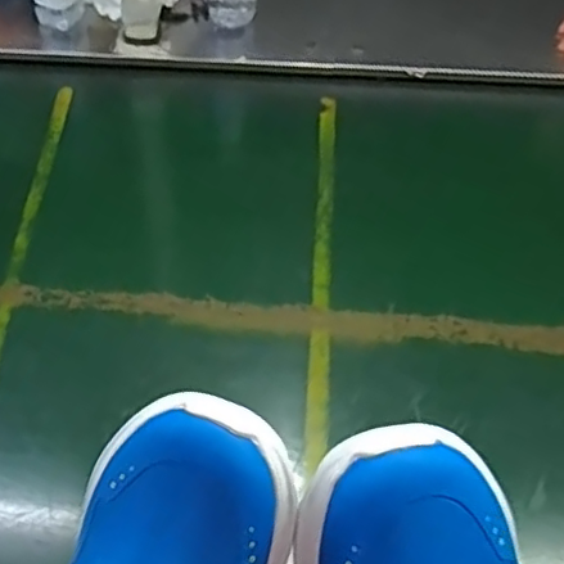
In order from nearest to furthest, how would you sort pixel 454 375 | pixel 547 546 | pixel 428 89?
pixel 547 546
pixel 454 375
pixel 428 89

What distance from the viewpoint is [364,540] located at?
290 millimetres

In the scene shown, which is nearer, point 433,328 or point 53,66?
point 433,328

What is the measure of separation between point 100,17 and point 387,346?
2.162ft

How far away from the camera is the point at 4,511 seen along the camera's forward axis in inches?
26.95

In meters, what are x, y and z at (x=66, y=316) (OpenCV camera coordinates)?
(-0.243, 0.038, 0.827)

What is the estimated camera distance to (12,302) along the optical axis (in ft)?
2.738

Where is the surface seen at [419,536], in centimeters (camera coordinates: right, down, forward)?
(5.2, 9.8, 29.1)

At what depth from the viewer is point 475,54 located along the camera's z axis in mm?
1146

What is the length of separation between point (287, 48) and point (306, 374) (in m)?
0.500

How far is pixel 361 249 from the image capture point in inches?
35.91

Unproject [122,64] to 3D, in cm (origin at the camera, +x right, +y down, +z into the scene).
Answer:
(-23.5, -31.4, 112.2)

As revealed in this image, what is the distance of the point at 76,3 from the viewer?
43.39 inches

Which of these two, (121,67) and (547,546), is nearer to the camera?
(547,546)

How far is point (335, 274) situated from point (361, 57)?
35.2 cm

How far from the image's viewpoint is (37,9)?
1.079 metres

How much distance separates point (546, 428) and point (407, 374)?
14.2 cm

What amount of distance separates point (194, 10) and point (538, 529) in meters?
0.836

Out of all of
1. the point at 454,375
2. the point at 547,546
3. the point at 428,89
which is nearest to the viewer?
the point at 547,546

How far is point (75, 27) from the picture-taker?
1111 millimetres

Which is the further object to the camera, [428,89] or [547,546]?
[428,89]

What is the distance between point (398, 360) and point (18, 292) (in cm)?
43.2

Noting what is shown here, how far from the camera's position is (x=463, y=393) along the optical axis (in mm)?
803
